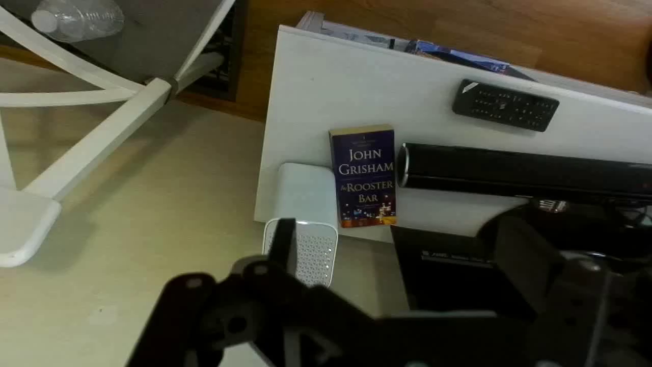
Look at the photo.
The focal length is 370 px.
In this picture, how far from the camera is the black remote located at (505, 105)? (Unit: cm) About 60.0 cm from the camera.
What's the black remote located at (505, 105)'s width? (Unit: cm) Looks like 5.6 cm.
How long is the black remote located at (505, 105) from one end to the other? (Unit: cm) It comes to about 16.7 cm.
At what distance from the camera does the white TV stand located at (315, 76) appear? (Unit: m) The camera is 0.600 m from the white TV stand located at (315, 76).
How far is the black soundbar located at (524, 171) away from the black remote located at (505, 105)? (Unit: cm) About 11.3 cm, straight-line.
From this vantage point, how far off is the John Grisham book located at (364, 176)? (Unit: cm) Roughly 66.9 cm.
